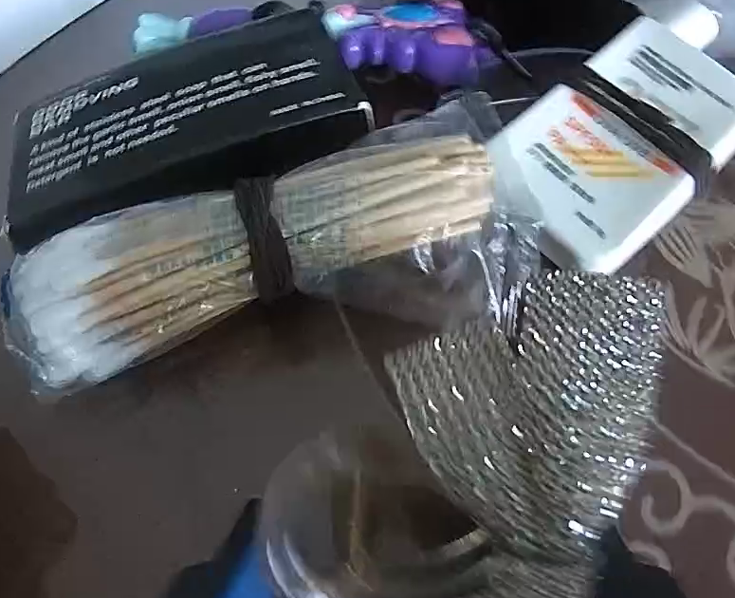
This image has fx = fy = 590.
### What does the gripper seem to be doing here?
Handling a silver sparkly bow

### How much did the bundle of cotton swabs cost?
Can't tell from the photo

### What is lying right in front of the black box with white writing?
A bagged bundle of cotton-tipped sticks

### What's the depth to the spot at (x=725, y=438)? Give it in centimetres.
12.7

